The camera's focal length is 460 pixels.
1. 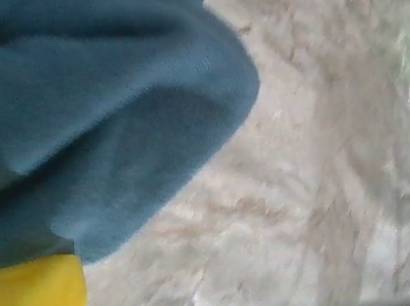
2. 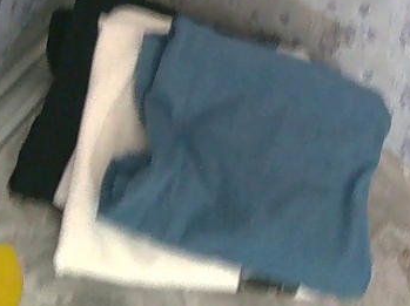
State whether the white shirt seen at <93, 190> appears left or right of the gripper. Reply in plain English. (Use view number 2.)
Measured against the claw, the white shirt seen at <93, 190> lies left.

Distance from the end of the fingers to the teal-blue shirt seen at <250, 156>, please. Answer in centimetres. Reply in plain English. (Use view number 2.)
From the end effector fingertips to the teal-blue shirt seen at <250, 156> it is 27.6 cm.

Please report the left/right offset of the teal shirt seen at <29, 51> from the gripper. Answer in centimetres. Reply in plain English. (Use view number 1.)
In the left-right direction, the teal shirt seen at <29, 51> is displaced from the claw by 5.4 cm left.

